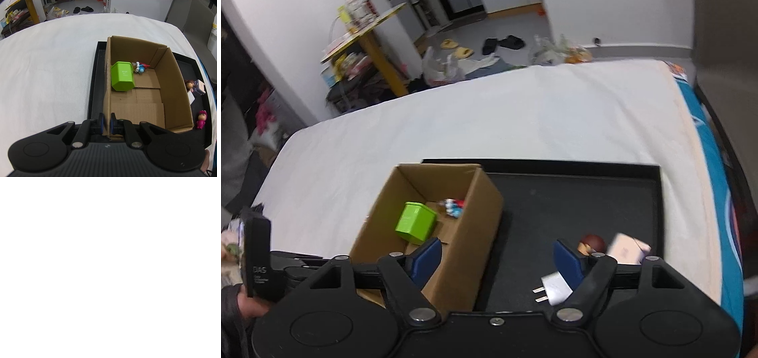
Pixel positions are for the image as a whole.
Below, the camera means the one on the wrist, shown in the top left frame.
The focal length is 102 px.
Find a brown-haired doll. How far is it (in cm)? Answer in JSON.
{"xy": [189, 85], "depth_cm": 26.1}
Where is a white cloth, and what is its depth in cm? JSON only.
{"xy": [47, 65], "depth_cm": 29.4}
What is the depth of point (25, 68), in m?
0.288
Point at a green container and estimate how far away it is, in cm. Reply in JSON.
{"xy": [122, 76], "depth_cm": 20.3}
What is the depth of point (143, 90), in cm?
25.3
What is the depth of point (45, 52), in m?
0.322
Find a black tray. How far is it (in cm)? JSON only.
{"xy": [93, 81], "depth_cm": 26.5}
